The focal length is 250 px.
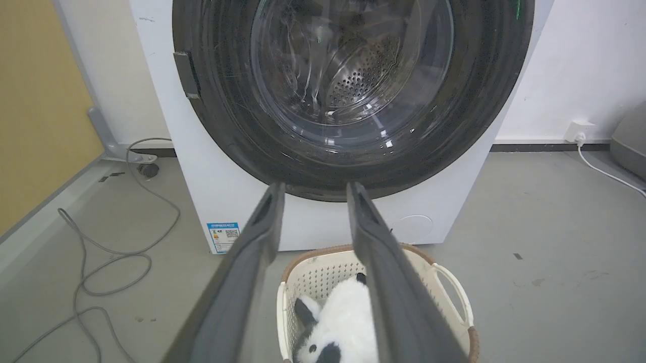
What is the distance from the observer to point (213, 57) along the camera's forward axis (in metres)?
0.34

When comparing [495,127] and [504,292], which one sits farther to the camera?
[504,292]

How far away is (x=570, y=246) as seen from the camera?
2.271ft

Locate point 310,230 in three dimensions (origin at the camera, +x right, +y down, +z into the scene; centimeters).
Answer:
(-2.1, 12.9, 59.5)

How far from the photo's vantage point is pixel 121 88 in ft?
2.84

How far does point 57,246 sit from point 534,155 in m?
1.84

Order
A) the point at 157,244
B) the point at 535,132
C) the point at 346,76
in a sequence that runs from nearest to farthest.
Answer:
the point at 346,76
the point at 157,244
the point at 535,132

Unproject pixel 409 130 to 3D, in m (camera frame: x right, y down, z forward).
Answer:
(0.162, -0.082, 0.441)

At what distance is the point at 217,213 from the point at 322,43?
15.75 inches

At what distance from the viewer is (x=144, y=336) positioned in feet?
1.63

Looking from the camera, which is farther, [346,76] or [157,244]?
[157,244]

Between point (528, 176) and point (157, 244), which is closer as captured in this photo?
point (157, 244)

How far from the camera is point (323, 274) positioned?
51.8 cm

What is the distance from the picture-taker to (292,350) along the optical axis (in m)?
0.41

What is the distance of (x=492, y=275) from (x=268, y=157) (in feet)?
2.10

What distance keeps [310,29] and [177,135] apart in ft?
0.94

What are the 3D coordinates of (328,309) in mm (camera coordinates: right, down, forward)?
(17, 241, 446)

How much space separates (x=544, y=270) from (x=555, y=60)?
0.81m

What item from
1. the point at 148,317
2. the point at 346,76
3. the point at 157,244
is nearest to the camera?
the point at 346,76

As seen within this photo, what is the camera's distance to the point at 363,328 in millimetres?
399

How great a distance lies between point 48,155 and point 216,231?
0.62m

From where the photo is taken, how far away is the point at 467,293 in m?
0.58

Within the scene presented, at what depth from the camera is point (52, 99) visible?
706 millimetres
